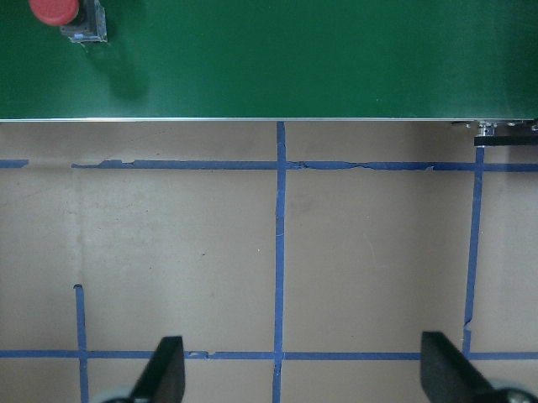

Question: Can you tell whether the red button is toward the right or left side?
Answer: left

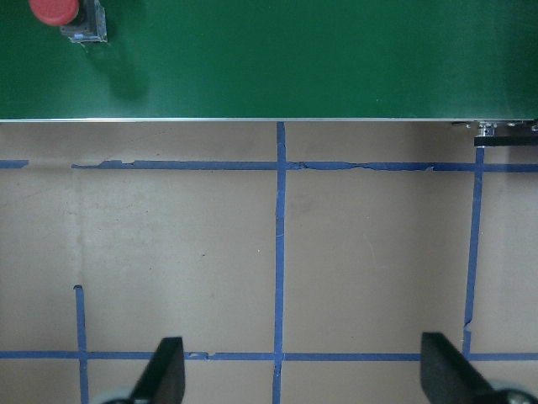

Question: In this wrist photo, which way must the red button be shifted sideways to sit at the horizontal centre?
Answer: right

